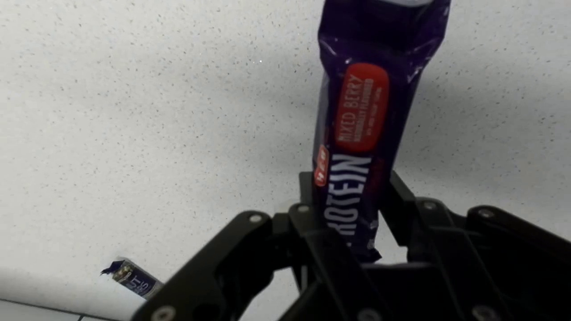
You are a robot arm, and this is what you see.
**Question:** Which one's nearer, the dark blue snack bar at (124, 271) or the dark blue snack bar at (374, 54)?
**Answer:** dark blue snack bar at (374, 54)

